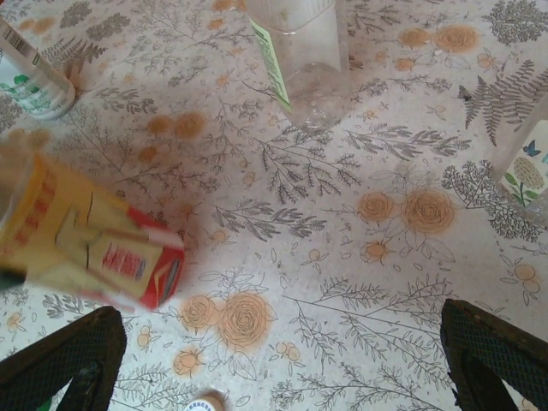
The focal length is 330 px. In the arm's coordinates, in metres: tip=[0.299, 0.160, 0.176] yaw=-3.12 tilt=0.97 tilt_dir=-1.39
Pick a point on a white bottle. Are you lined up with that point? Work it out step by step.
White bottle: at (26, 77)
Where the gripper would land if it went straight down: (334, 356)
Error right in the image ≈ -0.313 m
Error up in the image ≈ 0.293 m
Image right, in the arm's axes = (cos(yaw), sin(yaw)) = (cos(-3.12), sin(-3.12)) = (-1.000, -0.022)
Image up, in the arm's axes = (-sin(yaw), cos(yaw)) = (0.022, -1.000)
Move = error right × image right + error up × image up = -0.313 × (-1.000, -0.022) + 0.293 × (0.022, -1.000) = (0.319, -0.286) m
Goal = tip + move = (0.299, 0.160) + (0.319, -0.286) = (0.618, -0.126) m
Distance to move = √(0.319² + (-0.286)²) = 0.428 m
Lined up (within 0.02 m)? 0.428 ≥ 0.02, so no
